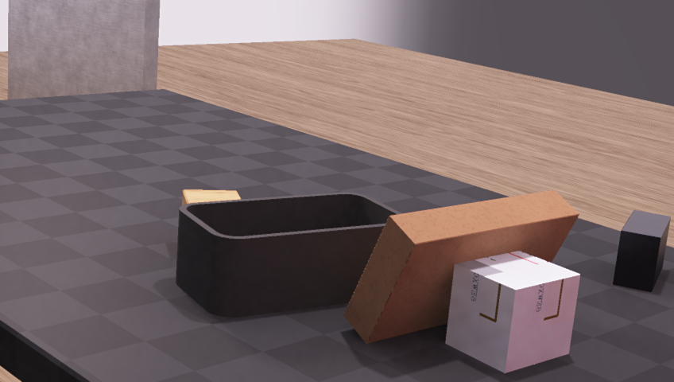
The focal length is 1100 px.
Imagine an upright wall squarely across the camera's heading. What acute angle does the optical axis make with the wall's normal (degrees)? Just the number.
15
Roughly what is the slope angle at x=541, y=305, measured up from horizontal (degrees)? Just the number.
90
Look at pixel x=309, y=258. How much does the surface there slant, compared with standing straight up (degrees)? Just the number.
0
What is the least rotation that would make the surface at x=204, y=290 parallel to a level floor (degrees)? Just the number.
90
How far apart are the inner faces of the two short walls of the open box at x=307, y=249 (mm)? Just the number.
139
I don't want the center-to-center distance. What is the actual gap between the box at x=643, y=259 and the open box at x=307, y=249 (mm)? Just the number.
167
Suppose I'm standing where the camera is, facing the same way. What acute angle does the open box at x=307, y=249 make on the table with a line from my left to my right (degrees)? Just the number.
30
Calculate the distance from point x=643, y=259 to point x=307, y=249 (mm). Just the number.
263
